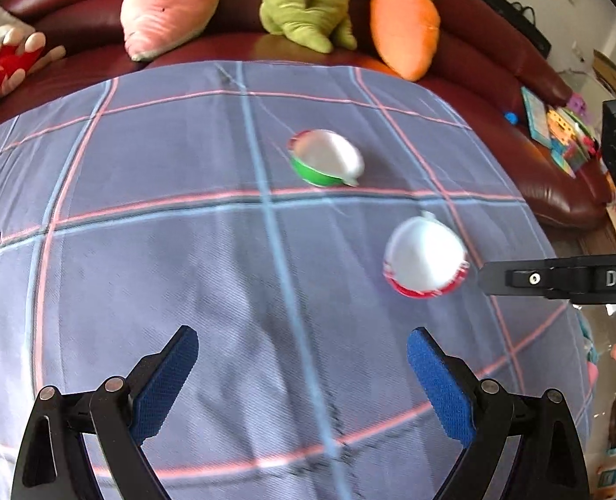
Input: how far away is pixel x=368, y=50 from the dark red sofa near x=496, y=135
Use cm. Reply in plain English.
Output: Taking depth into account, the dark red sofa near x=496, y=135 and pixel x=368, y=50 are 44.9cm apart.
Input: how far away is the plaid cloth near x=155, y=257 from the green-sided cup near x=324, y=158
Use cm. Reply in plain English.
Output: Taking depth into account, the green-sided cup near x=324, y=158 and the plaid cloth near x=155, y=257 are 13.4cm apart.
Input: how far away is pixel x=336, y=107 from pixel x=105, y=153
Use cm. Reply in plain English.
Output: Taking depth into account, pixel x=105, y=153 and pixel x=336, y=107 are 24.2cm apart.
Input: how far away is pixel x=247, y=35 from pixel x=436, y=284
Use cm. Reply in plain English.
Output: Taking depth into account, pixel x=436, y=284 and pixel x=247, y=35 are 70.3cm apart.
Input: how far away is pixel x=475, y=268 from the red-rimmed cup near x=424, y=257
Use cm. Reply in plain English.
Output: Taking depth into account, the red-rimmed cup near x=424, y=257 and pixel x=475, y=268 are 7.9cm apart.
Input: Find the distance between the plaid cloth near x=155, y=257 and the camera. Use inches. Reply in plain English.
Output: The z-distance from the camera to the plaid cloth near x=155, y=257 is 5.5in.
